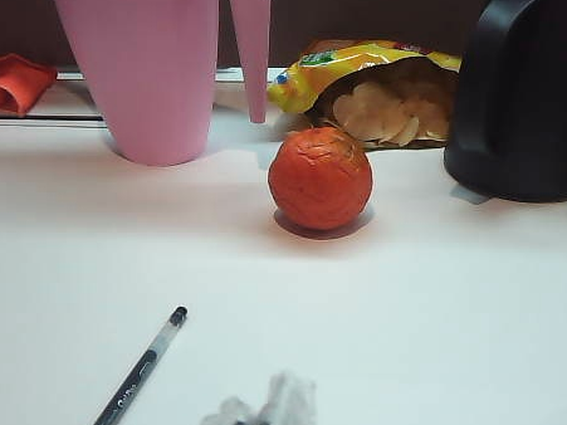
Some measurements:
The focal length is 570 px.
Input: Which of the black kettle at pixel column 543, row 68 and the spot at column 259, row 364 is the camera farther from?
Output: That would be the black kettle at pixel column 543, row 68.
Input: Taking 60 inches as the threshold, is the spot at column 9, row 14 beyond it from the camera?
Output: No.
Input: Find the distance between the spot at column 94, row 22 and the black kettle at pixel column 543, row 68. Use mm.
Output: Straight line: 335 millimeters.
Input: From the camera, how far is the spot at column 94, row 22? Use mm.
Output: Maybe 451 millimeters.
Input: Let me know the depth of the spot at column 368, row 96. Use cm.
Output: 54.5 centimeters from the camera.
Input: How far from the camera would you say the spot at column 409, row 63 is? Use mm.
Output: It's about 550 millimeters away.
